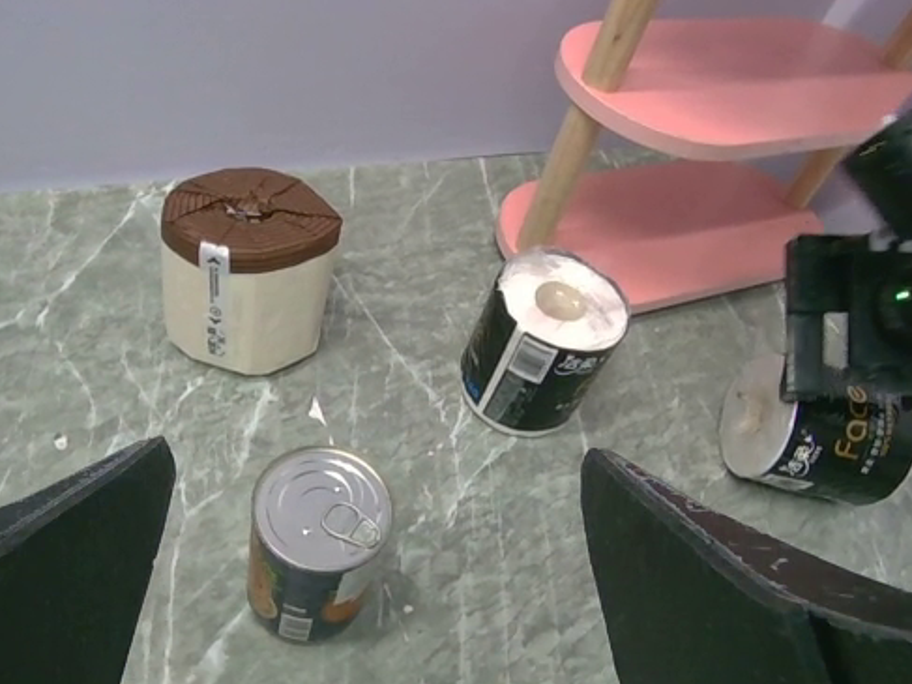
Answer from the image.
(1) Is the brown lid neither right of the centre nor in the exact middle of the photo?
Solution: yes
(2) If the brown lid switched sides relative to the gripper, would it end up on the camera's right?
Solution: yes
